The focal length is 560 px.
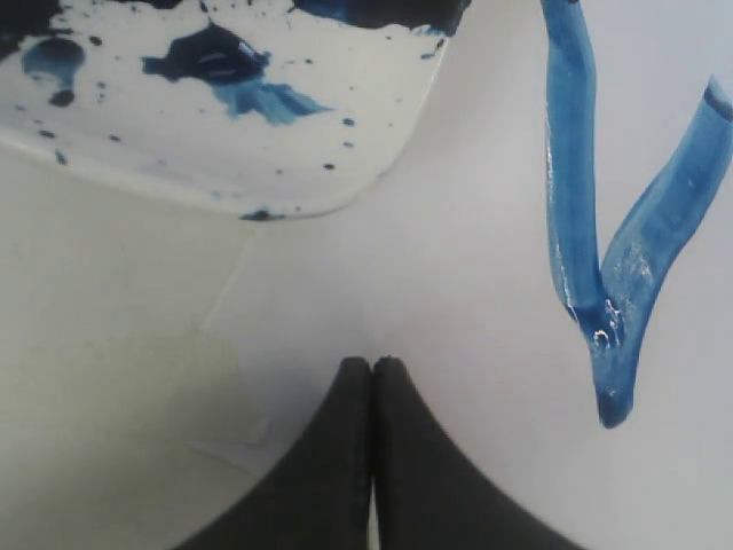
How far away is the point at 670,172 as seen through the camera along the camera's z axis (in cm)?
21.9

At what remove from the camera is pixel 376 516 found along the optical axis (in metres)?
0.10

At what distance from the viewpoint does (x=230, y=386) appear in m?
0.12

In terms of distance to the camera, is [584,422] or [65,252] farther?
[584,422]

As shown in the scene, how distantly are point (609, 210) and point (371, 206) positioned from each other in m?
0.10

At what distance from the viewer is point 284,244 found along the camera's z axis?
0.426ft

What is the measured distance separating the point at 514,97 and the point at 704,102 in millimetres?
114

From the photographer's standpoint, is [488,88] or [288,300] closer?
[288,300]

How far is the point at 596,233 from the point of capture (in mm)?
189

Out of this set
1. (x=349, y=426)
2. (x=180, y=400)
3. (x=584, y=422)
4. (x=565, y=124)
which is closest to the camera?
(x=349, y=426)

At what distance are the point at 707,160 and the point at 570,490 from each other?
0.15 metres

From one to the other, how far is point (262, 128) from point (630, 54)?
0.581 feet

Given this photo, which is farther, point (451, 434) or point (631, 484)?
point (631, 484)

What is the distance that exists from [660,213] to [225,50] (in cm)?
16.8

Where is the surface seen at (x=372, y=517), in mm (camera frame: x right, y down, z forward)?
(1, 47, 99)

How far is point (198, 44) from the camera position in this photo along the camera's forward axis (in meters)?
0.12

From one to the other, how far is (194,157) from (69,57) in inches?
1.16

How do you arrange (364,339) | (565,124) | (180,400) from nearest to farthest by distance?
(180,400)
(364,339)
(565,124)

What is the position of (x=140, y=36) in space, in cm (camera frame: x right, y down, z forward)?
(-4.4, -4.2, 11.1)

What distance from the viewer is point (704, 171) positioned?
231 mm

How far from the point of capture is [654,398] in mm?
183

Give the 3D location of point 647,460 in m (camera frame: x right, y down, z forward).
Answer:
(0.087, 0.065, 0.175)

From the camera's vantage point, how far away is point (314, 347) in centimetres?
12.8
